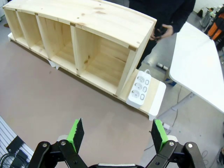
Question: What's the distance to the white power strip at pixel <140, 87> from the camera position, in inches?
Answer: 21.5

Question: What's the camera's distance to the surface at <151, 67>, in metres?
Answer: 2.057

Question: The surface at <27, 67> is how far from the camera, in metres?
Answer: 0.616

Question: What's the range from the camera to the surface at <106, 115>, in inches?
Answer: 21.8

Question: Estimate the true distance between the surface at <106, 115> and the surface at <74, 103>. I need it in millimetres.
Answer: 154

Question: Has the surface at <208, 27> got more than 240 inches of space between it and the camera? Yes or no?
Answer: No

